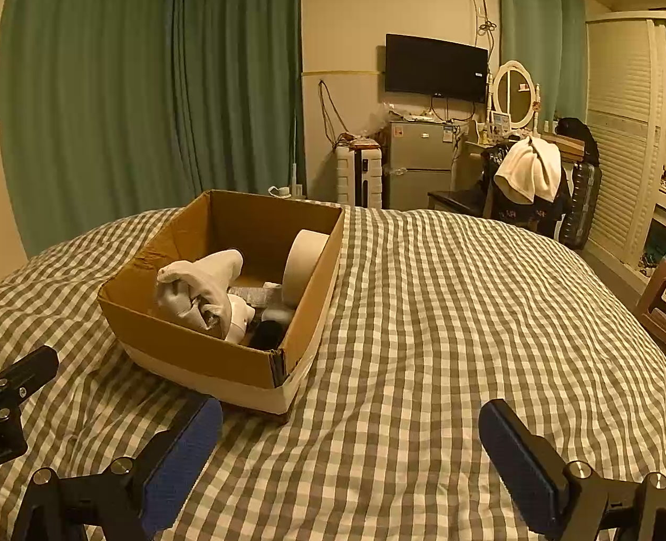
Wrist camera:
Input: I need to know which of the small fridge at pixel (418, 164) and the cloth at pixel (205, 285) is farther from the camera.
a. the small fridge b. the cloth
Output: a. the small fridge
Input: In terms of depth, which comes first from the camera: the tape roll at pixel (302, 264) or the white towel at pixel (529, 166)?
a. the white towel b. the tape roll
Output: b. the tape roll
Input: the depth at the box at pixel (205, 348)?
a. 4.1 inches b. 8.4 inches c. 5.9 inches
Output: b. 8.4 inches
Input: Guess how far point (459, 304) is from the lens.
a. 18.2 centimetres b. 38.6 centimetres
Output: b. 38.6 centimetres
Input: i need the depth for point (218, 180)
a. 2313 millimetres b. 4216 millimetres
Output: a. 2313 millimetres
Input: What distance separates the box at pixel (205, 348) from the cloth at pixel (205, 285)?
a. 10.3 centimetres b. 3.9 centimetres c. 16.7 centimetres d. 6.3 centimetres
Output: d. 6.3 centimetres
